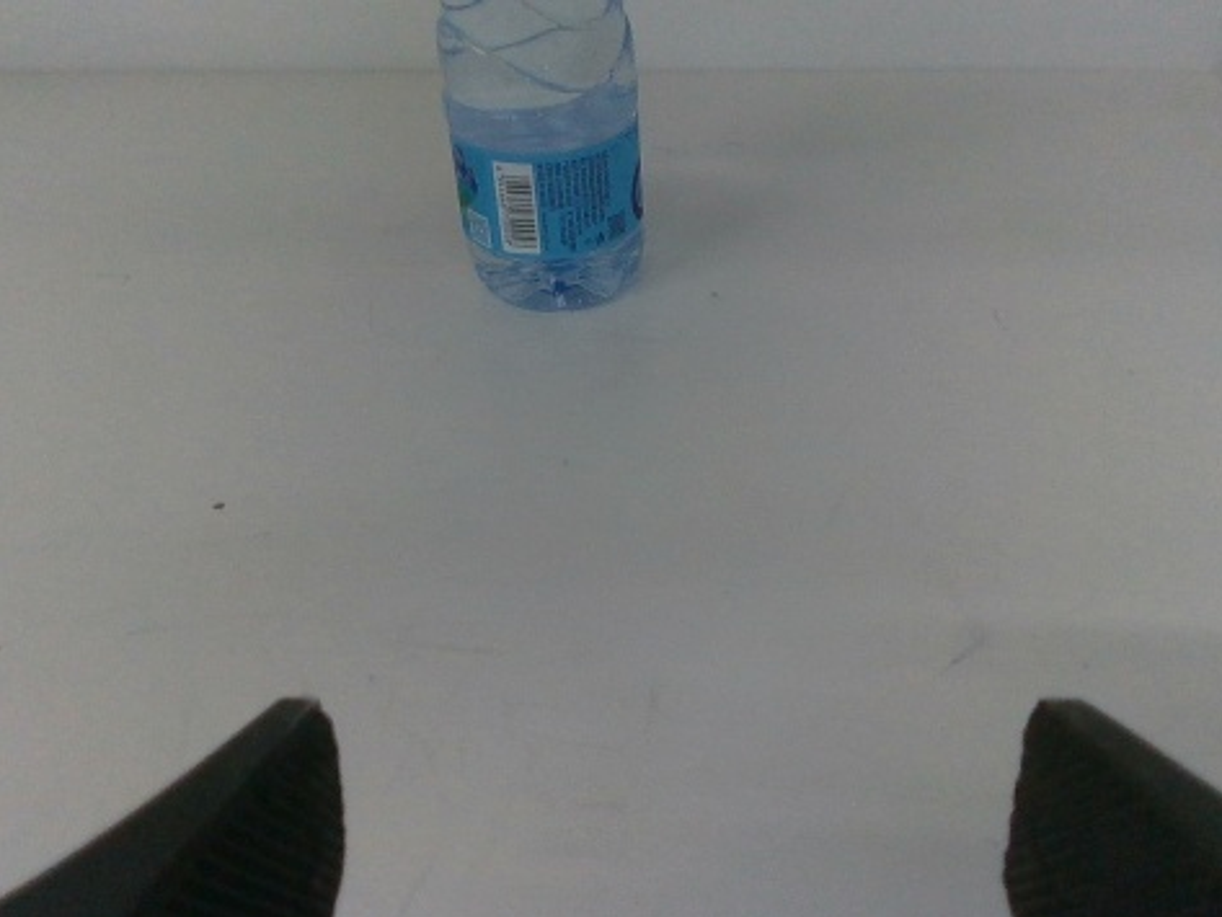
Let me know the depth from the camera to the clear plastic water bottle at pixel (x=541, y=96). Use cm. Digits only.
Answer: 37.3
